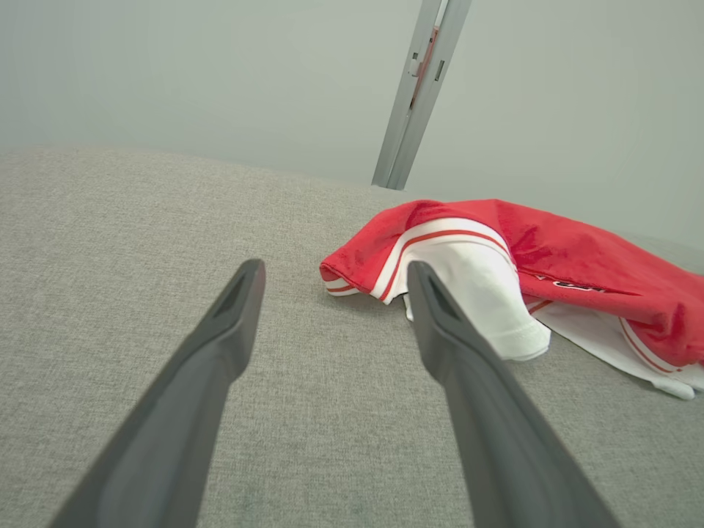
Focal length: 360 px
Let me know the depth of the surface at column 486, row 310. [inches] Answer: 9.4 inches
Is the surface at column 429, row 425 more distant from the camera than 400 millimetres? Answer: no
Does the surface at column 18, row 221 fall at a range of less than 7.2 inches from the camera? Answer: no
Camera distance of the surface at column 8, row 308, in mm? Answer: 193 millimetres
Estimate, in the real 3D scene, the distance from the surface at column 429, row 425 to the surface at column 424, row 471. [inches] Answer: 1.0 inches
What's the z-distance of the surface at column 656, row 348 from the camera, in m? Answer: 0.257 metres
